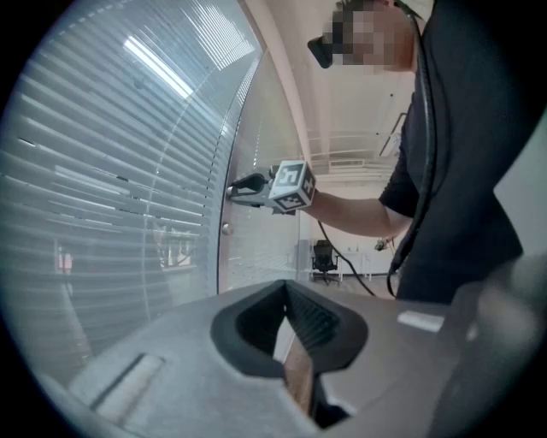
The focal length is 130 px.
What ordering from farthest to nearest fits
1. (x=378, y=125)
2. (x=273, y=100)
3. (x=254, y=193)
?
(x=378, y=125), (x=273, y=100), (x=254, y=193)

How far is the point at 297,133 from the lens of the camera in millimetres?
1469

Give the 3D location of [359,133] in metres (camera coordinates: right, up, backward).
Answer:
(1.872, 1.911, -2.354)

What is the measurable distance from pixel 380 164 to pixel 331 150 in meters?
1.504

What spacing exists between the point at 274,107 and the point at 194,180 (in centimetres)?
85.0

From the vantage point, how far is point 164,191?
0.192 meters

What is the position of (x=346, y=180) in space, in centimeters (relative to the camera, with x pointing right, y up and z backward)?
(189.0, 102.2, -321.5)

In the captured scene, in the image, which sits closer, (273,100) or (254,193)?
(254,193)

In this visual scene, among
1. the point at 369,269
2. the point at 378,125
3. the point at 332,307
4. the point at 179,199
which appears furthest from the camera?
the point at 369,269

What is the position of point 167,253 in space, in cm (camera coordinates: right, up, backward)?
(-20.7, -6.8, -19.4)

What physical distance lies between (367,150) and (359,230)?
3695 mm

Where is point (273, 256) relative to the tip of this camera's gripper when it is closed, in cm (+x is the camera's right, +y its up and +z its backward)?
(-2.6, -15.7, -57.0)

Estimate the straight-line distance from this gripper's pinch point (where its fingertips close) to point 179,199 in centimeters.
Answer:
25.2

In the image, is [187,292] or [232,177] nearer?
[187,292]

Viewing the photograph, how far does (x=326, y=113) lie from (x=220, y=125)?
2.696 meters

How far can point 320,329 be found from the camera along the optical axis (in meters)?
0.062

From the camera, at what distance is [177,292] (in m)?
0.201

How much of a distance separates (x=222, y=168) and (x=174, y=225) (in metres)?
0.205

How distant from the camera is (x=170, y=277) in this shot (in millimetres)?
194

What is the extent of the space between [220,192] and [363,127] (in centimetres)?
332.2

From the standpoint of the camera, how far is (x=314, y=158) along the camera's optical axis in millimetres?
3307

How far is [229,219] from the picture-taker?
36.2 cm

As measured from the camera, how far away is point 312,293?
8.0cm

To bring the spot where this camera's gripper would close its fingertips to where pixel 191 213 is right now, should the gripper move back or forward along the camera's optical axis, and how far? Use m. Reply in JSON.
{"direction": "forward", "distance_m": 0.140}

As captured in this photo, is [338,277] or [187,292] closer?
[187,292]

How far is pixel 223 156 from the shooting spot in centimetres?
33.9

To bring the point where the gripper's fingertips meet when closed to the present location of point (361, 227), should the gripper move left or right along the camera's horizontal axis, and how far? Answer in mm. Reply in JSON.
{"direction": "right", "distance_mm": 206}
